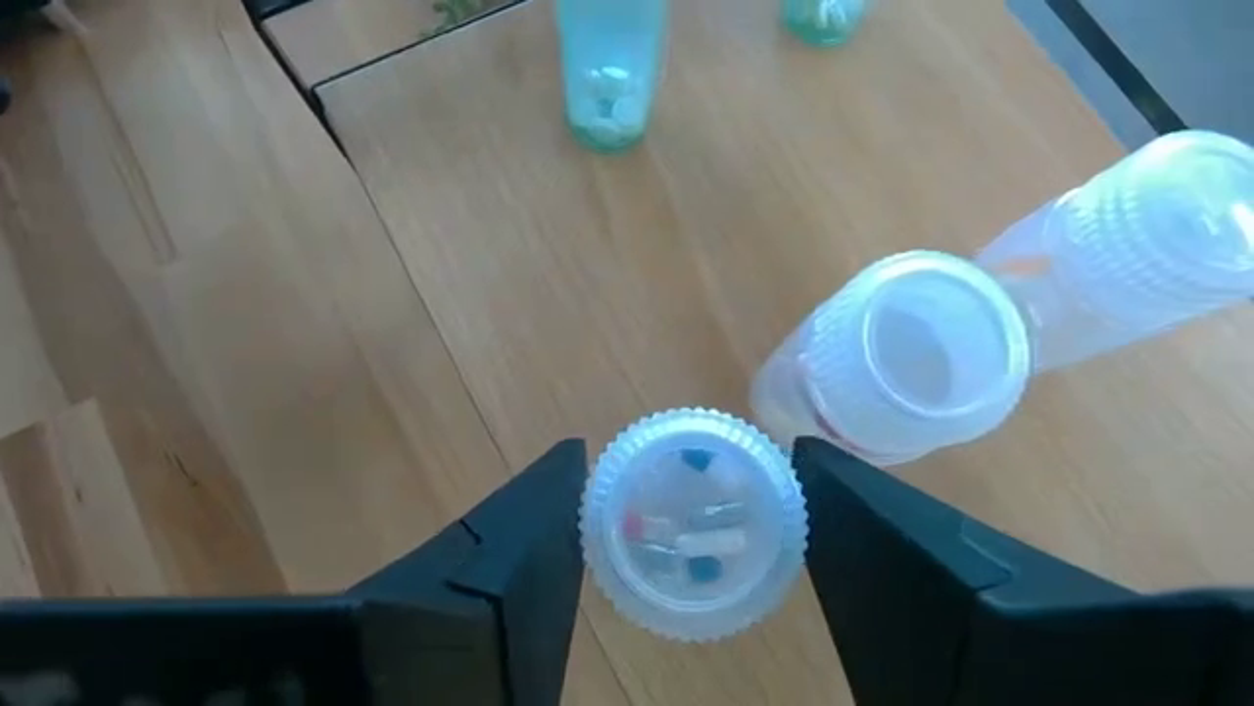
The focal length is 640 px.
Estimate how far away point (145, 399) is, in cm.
28.7
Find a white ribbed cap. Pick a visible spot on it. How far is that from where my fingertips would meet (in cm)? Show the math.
Where the fingertips would meet: pixel (702, 461), depth ≈ 10.9 cm
White ribbed cap: pixel (690, 524), depth ≈ 8.8 cm
Ahead = object depth − fingertip depth = 8.8 − 10.9 = -2.1 cm
Right of the fingertips ≈ -0.4 cm
Down from the fingertips ≈ 0.5 cm
Straight-line distance = √(ahead² + right² + down²) = √((-2.1)² + (-0.4)² + 0.5²) = 2.2 cm
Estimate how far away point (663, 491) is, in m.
0.088
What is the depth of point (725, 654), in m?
0.142
